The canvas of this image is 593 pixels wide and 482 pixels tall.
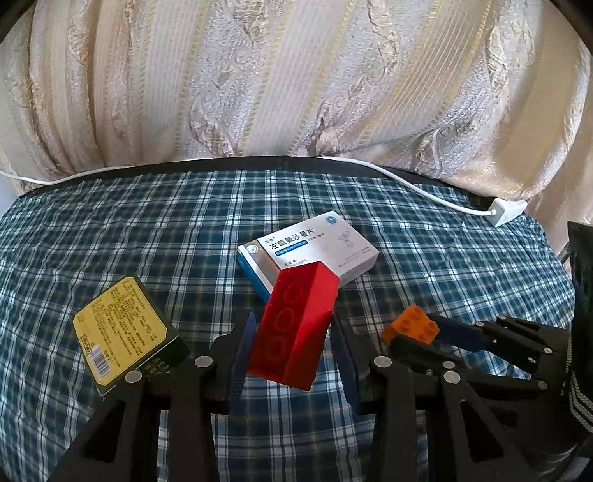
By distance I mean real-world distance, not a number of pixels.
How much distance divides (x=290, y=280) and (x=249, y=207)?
5.89 inches

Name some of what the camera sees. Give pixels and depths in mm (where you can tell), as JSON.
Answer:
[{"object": "checked cloth", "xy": [96, 242], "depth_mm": 189}, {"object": "brocade curtain", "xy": [291, 67], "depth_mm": 239}, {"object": "glossy red brick", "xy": [294, 324], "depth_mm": 100}, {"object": "white cardboard medicine box", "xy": [310, 250], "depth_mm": 186}, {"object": "white cable", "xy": [408, 184]}, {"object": "yellow-labelled dark packet", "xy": [124, 331], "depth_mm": 108}]

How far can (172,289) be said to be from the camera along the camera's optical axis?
0.17 metres

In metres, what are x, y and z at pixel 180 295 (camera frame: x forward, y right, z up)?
(0.166, -0.090, -0.041)

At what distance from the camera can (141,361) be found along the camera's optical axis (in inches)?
3.92

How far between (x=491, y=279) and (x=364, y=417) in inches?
8.99

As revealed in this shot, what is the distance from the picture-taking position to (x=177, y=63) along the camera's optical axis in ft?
0.66

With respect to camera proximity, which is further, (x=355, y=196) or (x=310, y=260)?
(x=355, y=196)

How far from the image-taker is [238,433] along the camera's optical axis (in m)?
0.10

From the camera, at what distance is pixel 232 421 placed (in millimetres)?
108

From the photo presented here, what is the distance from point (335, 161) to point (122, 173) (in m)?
0.33

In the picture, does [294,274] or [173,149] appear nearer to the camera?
[294,274]

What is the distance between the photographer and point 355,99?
0.27m

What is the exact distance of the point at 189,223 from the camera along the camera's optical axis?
22.3cm

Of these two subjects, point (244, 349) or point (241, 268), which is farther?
point (241, 268)

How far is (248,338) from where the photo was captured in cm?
9.3

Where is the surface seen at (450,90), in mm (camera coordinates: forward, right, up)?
(207, 190, 189)

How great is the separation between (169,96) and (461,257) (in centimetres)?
41.2
